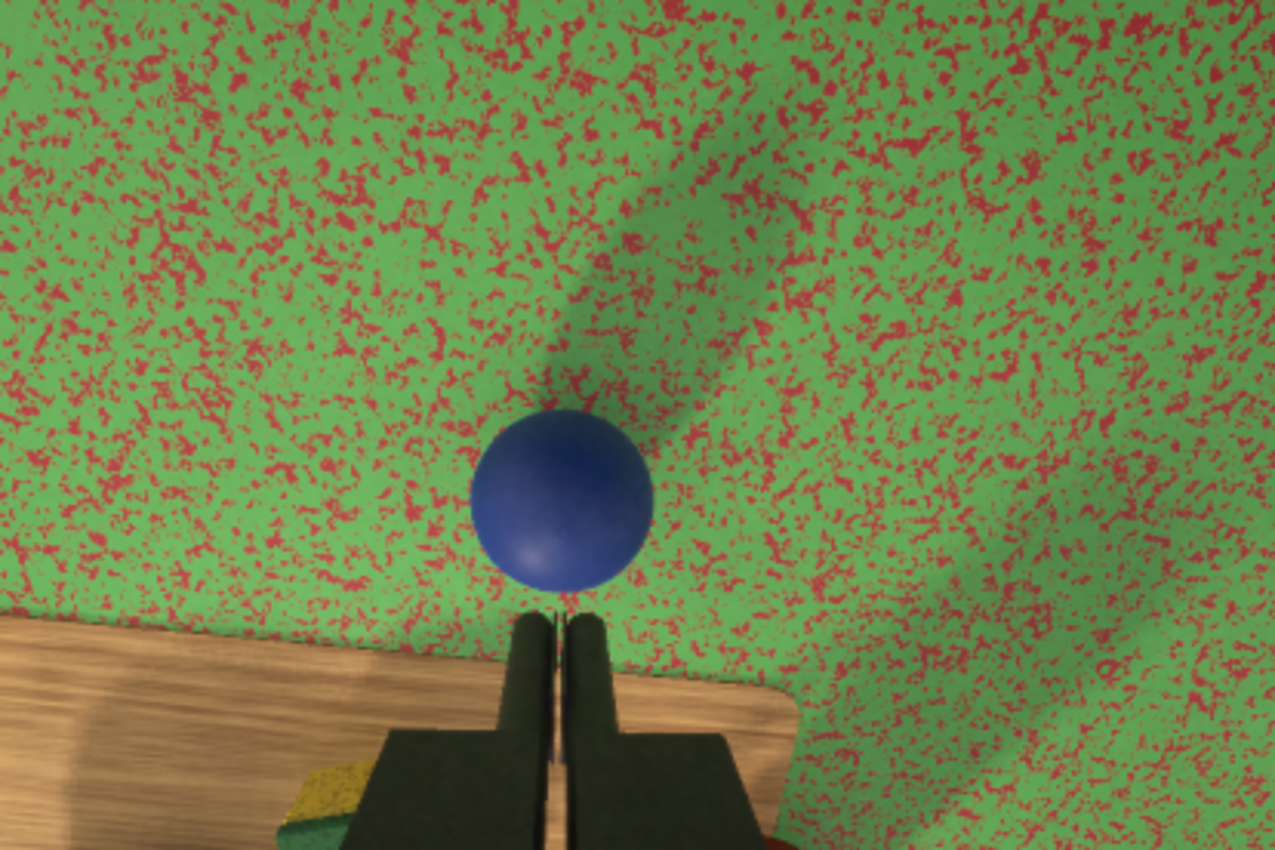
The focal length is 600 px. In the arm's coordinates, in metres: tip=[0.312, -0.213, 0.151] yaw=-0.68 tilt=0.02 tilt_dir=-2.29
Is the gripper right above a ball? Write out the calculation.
Ball: pixel (562, 500)
Going straight down, the gripper lands at: (561, 528)
Gap right in the image ≈ 0.000 m
Gap up in the image ≈ 0.008 m
Image right, in the arm's axes = (cos(yaw), sin(yaw)) = (cos(-0.68), sin(-0.68)) = (0.778, -0.629)
Image up, in the arm's axes = (-sin(yaw), cos(yaw)) = (0.629, 0.778)
Move = gap right × image right + gap up × image up = 0.000 × (0.778, -0.629) + 0.008 × (0.629, 0.778) = (0.005, 0.006) m
Target = tip + move = (0.312, -0.213) + (0.005, 0.006) = (0.317, -0.207) m
Distance to move = √(0.005² + 0.006²) = 0.008 m
Lined up (within 0.02 m)? 0.008 < 0.02, so yes
